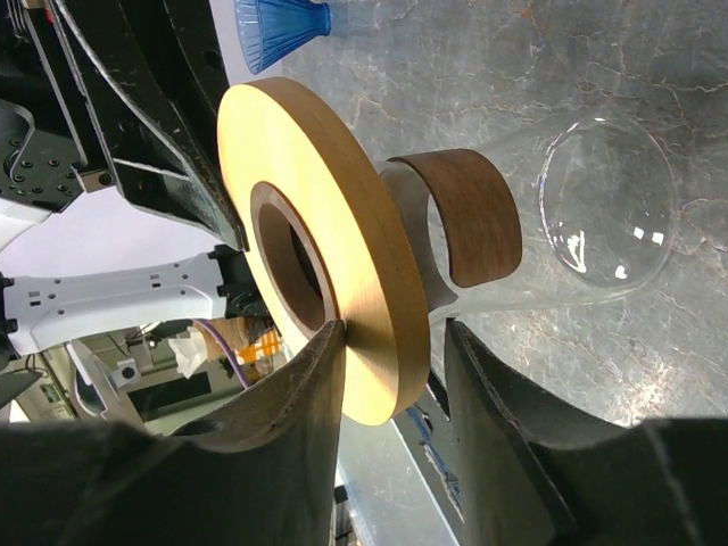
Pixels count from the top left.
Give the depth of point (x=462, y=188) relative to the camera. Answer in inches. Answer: 7 in.
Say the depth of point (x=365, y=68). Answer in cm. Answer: 44 cm.
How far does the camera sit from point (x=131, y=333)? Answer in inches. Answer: 39 in.
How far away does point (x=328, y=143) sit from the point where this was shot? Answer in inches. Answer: 5 in.
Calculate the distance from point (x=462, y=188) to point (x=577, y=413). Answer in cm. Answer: 10 cm.
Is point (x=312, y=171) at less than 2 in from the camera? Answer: No.
